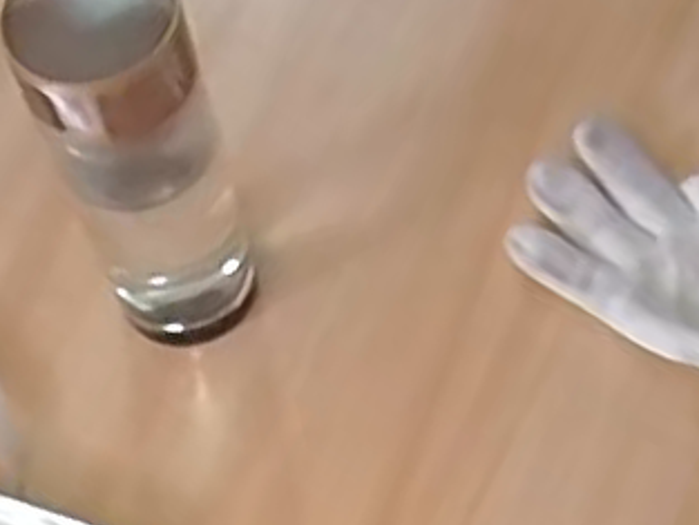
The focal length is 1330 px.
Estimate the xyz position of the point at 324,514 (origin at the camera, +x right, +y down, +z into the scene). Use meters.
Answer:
(-0.010, 0.109, 0.570)

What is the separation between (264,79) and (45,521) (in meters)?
0.27

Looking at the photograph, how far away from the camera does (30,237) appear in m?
0.66

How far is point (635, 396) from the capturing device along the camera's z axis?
0.59 metres

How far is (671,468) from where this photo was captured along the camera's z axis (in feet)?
1.86

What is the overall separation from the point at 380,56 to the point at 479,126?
0.215 feet

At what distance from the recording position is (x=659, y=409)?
583mm

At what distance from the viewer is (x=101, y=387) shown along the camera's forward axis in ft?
2.00

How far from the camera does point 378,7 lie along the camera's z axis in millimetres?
725

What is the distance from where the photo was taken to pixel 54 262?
2.138 ft

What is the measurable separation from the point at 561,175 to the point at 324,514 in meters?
0.20

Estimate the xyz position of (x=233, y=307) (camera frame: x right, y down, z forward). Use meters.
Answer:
(-0.053, 0.021, 0.619)

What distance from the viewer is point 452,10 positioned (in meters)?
0.72

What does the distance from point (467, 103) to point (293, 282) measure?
0.14 m

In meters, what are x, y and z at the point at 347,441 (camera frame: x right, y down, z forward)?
(-0.001, 0.080, 0.589)

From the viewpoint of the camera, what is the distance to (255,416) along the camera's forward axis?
59.5cm
